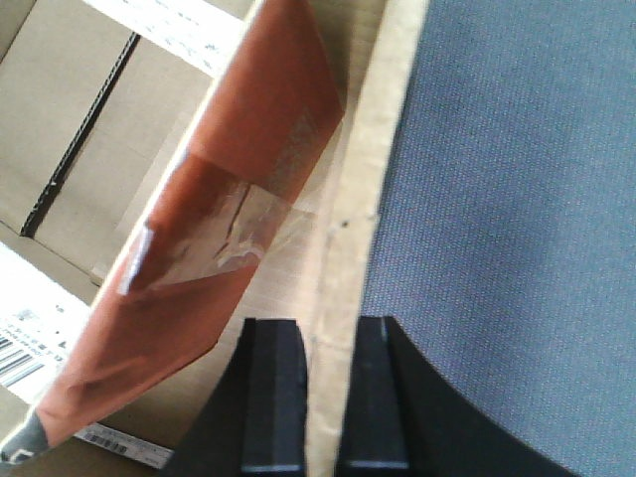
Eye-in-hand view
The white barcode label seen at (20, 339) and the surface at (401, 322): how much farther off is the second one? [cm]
~10.3 cm
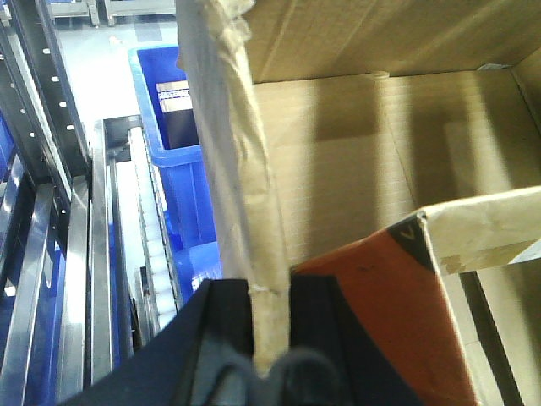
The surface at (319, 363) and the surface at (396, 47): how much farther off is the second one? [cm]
~24.0 cm
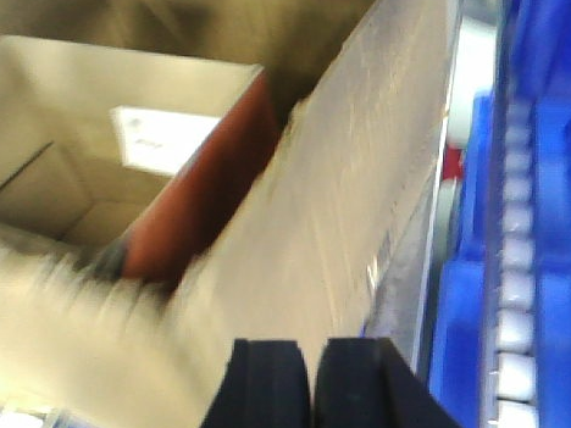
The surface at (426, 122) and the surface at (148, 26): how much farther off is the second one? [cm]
~9.7 cm
